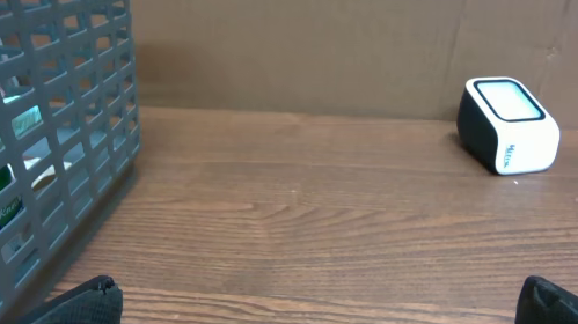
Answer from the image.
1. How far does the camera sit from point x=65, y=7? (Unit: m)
Maybe 0.270 m.
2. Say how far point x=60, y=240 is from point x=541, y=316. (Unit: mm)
It comes to 318 mm.
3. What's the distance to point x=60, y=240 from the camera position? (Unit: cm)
That's 29.6 cm.
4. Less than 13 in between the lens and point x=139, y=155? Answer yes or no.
no
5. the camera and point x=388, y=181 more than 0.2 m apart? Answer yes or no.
yes
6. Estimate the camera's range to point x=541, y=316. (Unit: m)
Close to 0.075 m.
